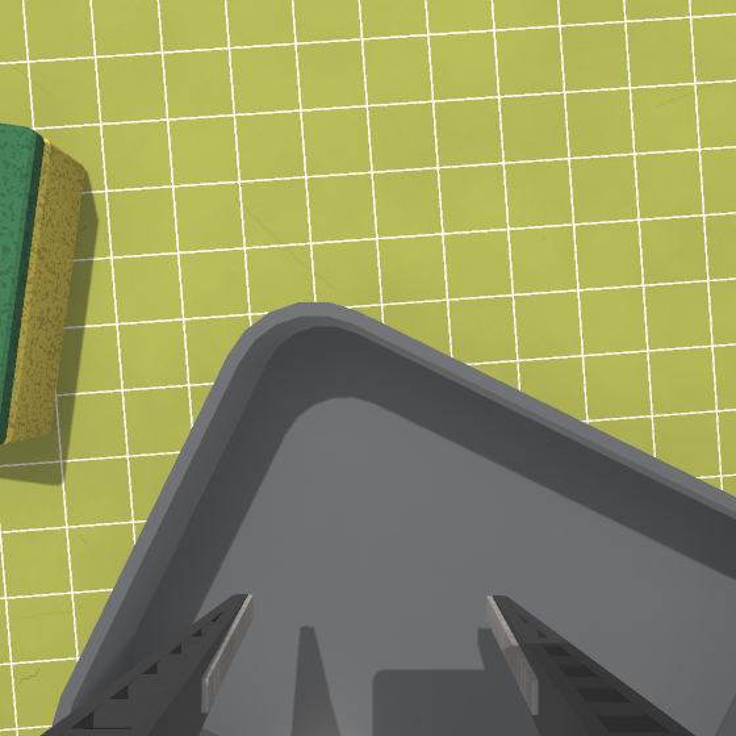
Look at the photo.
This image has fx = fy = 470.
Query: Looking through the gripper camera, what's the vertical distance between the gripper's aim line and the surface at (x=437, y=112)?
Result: up: 15.9 cm
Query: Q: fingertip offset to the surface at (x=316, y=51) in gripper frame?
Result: left: 2.0 cm / up: 18.1 cm / forward: 5.4 cm
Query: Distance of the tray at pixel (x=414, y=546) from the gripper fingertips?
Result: roughly 5.9 cm
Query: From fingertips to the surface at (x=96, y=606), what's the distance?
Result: roughly 12.2 cm
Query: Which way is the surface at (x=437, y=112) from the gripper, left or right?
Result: right
